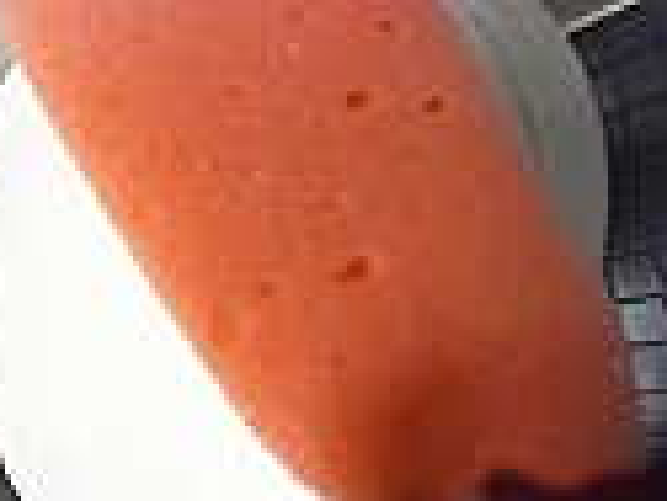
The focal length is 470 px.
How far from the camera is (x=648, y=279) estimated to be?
0.498m

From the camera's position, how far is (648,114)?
49.6 centimetres

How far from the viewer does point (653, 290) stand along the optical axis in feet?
1.625

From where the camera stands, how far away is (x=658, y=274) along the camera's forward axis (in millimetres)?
492

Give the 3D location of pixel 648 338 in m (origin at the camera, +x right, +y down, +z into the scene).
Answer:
(0.350, 0.098, 0.498)

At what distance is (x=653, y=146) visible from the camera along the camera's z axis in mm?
494

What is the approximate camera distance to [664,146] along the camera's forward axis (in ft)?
1.600

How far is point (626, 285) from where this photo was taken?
50.9cm

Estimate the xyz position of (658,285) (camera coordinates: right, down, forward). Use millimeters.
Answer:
(358, 38, 493)

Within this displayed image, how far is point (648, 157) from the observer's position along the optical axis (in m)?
0.496
